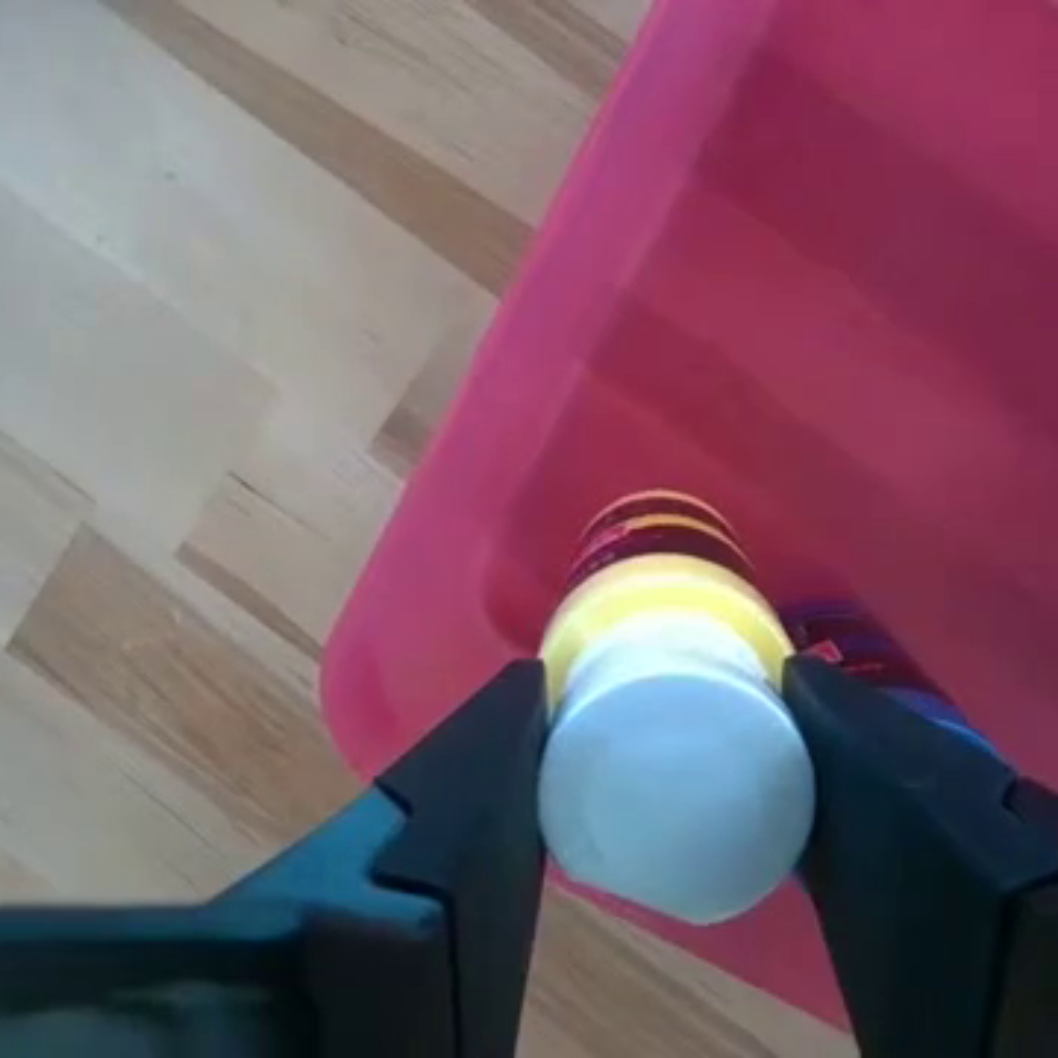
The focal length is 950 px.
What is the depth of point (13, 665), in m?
0.222
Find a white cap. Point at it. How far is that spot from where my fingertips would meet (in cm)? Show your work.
Where the fingertips would meet: pixel (678, 691), depth ≈ 10.9 cm
White cap: pixel (674, 759), depth ≈ 8.9 cm
Ahead = object depth − fingertip depth = 8.9 − 10.9 = -2.0 cm
Right of the fingertips ≈ -0.2 cm
Down from the fingertips ≈ 0.3 cm
Distance = √(ahead² + right² + down²) = √((-2.0)² + (-0.2)² + 0.3²) = 2.0 cm
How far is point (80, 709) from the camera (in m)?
0.223
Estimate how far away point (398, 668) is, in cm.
21.6
